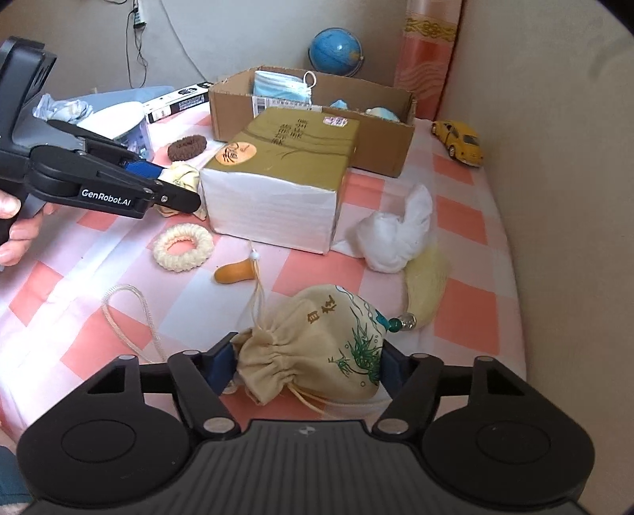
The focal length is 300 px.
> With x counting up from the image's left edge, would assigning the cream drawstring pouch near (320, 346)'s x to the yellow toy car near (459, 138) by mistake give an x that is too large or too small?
too small
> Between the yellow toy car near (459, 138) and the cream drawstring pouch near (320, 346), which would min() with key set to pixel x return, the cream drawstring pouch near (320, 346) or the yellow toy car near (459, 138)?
the cream drawstring pouch
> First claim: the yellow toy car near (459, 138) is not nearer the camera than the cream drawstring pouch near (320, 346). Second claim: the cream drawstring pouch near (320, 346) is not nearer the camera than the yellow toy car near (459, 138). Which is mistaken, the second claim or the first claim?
the second claim
